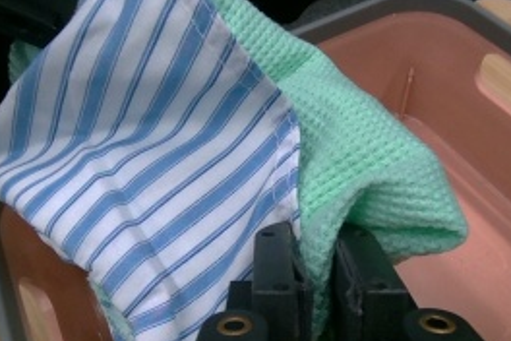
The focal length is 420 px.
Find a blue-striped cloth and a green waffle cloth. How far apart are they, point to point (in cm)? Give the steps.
Blue-striped cloth: at (136, 146), depth ≈ 11.1 cm
Green waffle cloth: at (374, 185), depth ≈ 8.6 cm
Gap across the image ≈ 5.8 cm
Depth gap = 11.1 - 8.6 = 2.5 cm
Straight-line distance = √(gap across the image² + depth gap²) = √(5.8² + 2.5²) = 6.3 cm
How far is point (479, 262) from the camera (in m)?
0.242
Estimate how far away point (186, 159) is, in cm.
10.7
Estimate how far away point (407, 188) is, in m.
0.088
